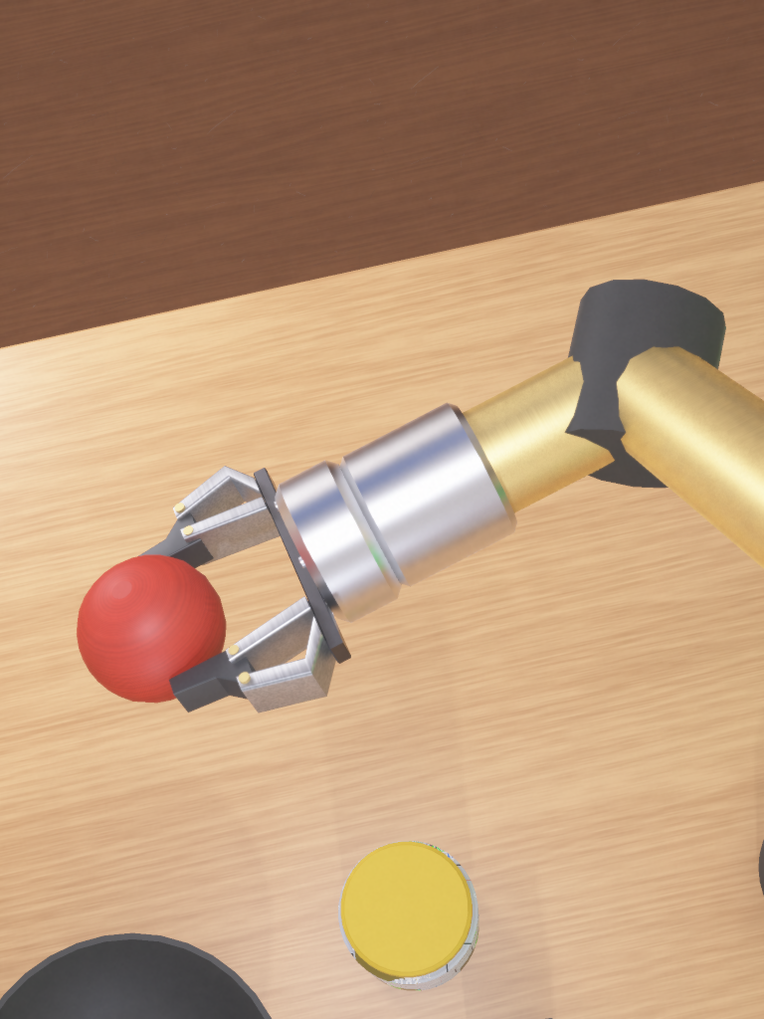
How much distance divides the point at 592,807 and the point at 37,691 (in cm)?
30.6

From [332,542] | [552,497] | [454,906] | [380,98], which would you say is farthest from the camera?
[380,98]

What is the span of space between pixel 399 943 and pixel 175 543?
21.7 cm

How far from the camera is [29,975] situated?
82.6 cm

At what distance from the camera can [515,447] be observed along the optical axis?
0.670 metres

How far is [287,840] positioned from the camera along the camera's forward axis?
2.913ft

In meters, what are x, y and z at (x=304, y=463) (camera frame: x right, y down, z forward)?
(-0.044, -0.026, 0.954)

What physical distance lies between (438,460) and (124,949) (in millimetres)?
329

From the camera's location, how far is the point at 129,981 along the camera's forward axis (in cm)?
85.2

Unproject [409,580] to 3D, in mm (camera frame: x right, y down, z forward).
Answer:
(11, 29, 681)

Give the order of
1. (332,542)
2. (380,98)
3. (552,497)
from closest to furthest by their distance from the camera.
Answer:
(332,542) < (552,497) < (380,98)

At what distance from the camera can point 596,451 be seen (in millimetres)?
676

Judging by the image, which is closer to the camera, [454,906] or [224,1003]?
[454,906]

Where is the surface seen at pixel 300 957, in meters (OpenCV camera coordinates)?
(-0.042, 0.231, 0.869)

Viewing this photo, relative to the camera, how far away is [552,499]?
0.938 meters

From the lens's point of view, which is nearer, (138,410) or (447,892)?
(447,892)

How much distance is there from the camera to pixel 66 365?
3.222 feet

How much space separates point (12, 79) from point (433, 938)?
1600mm

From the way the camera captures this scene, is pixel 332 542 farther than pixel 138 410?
No

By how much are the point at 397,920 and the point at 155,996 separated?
0.508 ft

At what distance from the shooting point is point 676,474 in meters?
0.616

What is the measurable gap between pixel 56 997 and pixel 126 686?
9.94 inches

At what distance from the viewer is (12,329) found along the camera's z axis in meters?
2.002
